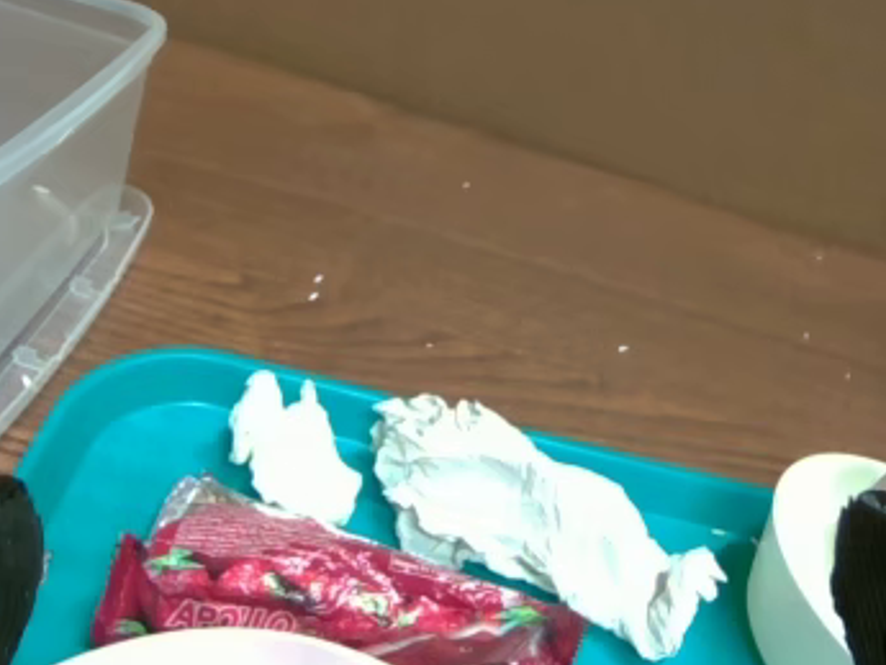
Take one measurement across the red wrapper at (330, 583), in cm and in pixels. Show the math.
Physical size: about 12.8 cm
Opposite edges: (117, 557), (573, 614)
Apparent size = sqrt((573 - 117)^2 + (614 - 557)^2) = 460 px
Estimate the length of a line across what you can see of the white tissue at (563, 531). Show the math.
Physical size: about 12.5 cm
Opposite edges: (376, 447), (710, 598)
Apparent size = sqrt((710 - 376)^2 + (598 - 447)^2) = 367 px
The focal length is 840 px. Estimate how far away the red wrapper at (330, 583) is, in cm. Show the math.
Depth = focal length * physical size / apparent size = 840 * 12.8 / 460 = 23.4 cm
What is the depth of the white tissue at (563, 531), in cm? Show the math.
Depth = focal length * physical size / apparent size = 840 * 12.5 / 367 = 28.6 cm
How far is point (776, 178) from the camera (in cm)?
62.1
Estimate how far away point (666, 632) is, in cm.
27.3
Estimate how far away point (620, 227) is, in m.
0.551
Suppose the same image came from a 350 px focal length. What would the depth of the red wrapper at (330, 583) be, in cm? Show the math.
Depth = focal length * physical size / apparent size = 350 * 12.8 / 460 = 9.7 cm
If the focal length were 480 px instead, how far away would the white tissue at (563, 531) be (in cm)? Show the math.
Depth = focal length * physical size / apparent size = 480 * 12.5 / 367 = 16.3 cm
